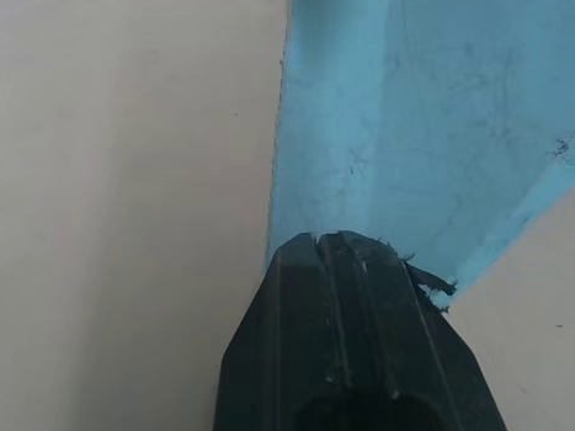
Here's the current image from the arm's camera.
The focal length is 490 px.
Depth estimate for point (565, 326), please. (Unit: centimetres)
9.0 cm, roughly.
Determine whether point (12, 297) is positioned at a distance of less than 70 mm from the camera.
Nope.
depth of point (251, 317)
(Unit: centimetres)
Roughly 6.8 cm from the viewpoint.
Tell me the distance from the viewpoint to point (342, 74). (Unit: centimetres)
11.7 cm.
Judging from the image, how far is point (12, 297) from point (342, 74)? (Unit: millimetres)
My estimate is 90 mm.
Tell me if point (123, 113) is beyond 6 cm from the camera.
Yep.
